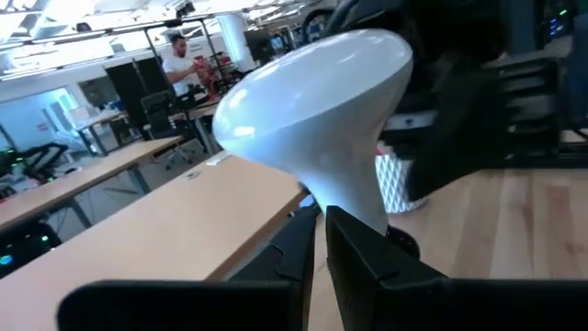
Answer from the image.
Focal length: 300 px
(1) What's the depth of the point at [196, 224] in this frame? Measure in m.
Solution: 0.81
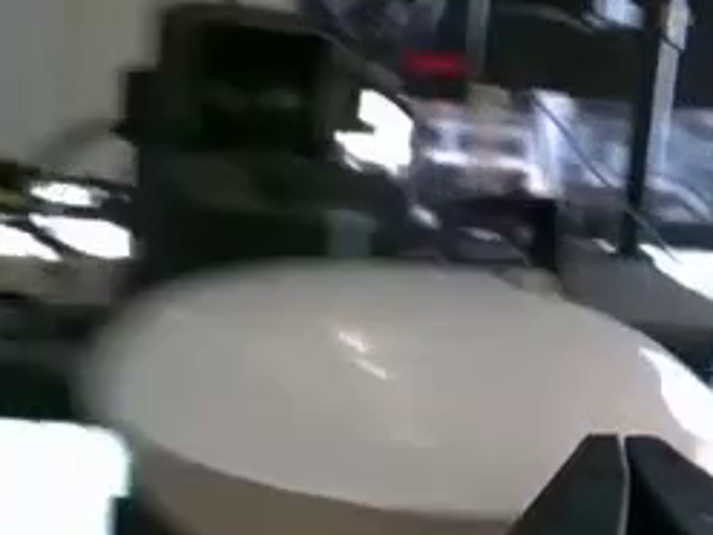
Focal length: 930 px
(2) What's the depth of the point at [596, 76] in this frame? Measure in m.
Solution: 3.02
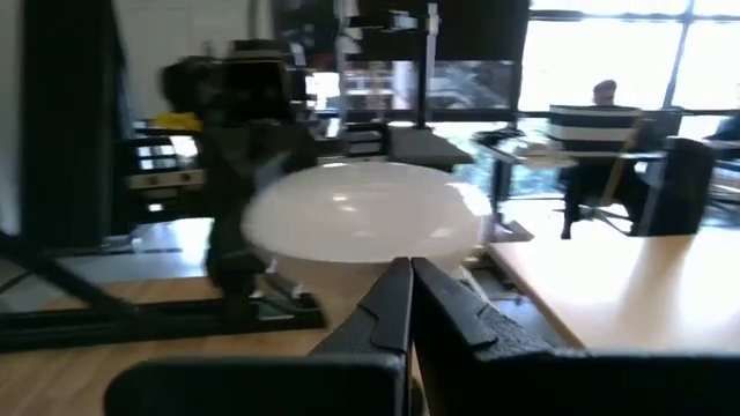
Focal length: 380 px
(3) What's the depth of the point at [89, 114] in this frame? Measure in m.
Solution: 2.34
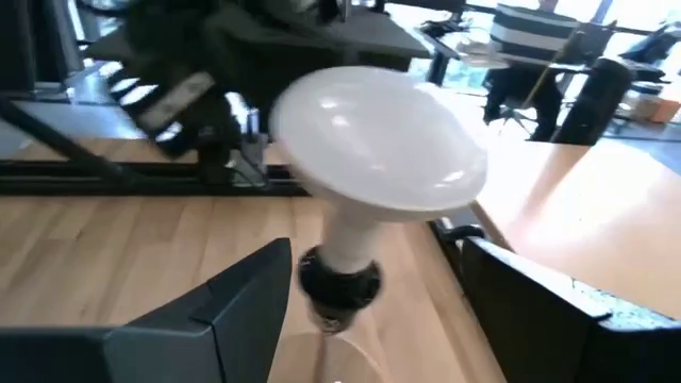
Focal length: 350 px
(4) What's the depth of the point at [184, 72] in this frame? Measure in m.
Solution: 0.20
